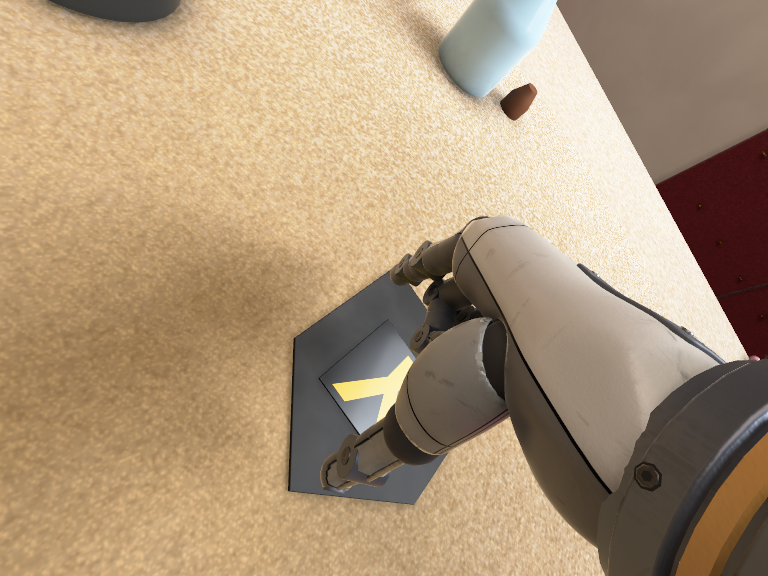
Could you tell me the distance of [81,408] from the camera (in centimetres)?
16.0

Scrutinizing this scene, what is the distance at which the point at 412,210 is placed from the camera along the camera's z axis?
0.332m

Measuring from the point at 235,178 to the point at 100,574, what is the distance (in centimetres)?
21.3

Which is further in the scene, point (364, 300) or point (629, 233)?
point (629, 233)

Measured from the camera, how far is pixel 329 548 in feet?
0.643

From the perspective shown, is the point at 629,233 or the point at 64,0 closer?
the point at 64,0

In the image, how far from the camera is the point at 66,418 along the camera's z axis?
6.16 inches

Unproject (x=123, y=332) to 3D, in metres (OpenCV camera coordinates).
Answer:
(-0.128, 0.022, 0.178)

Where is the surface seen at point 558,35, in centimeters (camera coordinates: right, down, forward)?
(40.3, -58.2, 83.6)

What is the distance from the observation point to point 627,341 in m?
0.071

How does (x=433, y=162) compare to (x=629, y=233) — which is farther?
(x=629, y=233)

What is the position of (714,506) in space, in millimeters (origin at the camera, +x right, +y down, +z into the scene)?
(44, 29, 48)

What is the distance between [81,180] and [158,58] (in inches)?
4.29

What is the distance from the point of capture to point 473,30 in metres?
0.417

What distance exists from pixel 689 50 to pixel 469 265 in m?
2.289

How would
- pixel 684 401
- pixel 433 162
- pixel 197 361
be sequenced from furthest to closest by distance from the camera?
pixel 433 162, pixel 197 361, pixel 684 401

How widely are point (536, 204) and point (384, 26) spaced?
283 mm

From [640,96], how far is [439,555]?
2289mm

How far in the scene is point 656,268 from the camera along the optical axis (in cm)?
65.2

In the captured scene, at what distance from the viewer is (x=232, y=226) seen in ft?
0.753

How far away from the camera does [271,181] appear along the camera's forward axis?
0.845 feet

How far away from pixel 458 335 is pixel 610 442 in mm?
45

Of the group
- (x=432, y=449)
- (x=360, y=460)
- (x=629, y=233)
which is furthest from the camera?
(x=629, y=233)
